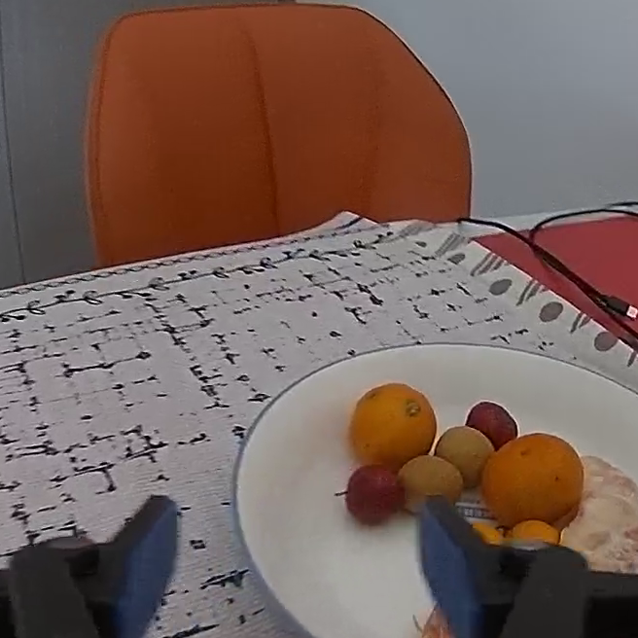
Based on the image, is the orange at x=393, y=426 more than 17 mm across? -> yes
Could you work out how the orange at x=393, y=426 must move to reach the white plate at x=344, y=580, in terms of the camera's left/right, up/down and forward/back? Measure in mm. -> left 22 mm, down 54 mm, back 40 mm
